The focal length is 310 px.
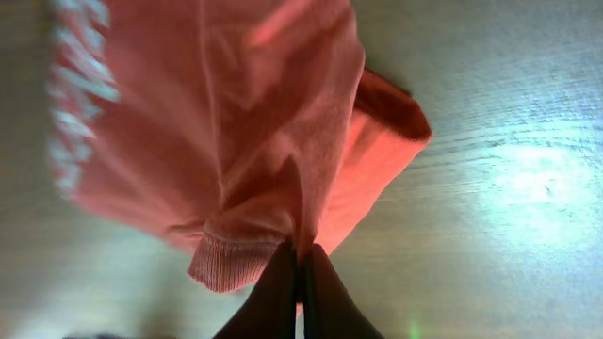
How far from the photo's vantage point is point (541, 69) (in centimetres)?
17.8

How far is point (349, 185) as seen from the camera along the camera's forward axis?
0.222 metres

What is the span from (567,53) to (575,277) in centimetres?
20.5

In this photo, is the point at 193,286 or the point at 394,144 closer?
the point at 394,144

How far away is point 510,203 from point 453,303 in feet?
0.458

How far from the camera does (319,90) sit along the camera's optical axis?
0.596ft

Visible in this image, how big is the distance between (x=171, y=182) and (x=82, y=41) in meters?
0.128

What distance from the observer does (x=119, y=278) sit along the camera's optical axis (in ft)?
1.394

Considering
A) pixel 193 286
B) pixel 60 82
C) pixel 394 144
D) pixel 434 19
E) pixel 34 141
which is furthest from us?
pixel 193 286

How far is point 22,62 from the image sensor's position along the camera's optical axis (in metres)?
0.247

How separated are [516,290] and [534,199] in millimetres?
113

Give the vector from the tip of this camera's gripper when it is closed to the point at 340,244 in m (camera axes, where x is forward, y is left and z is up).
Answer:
(0.202, -0.041, -0.039)

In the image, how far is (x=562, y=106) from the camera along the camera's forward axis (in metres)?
0.188

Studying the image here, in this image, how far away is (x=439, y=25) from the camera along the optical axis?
0.176 m

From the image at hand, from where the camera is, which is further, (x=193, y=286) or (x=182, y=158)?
(x=193, y=286)

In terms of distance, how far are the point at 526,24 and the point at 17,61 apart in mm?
364

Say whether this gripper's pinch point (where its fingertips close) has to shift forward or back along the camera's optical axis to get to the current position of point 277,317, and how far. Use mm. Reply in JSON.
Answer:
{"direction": "back", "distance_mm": 34}

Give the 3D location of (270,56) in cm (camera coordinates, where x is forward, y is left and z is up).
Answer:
(19.7, 1.8, 7.3)

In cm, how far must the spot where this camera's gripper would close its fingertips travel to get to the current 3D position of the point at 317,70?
13.2

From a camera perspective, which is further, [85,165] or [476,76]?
[85,165]

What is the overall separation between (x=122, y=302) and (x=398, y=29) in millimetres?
526

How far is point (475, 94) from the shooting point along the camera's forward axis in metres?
0.193

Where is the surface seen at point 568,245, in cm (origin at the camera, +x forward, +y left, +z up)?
(24.5, -21.9, -6.2)

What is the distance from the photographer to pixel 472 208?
0.243 metres

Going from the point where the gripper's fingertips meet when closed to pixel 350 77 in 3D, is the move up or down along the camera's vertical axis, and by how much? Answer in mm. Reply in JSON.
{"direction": "up", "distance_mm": 88}

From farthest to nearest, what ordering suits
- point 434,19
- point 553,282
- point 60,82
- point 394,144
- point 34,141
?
1. point 34,141
2. point 553,282
3. point 60,82
4. point 394,144
5. point 434,19

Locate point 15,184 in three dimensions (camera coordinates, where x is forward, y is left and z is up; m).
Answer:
(0.345, 0.322, -0.018)
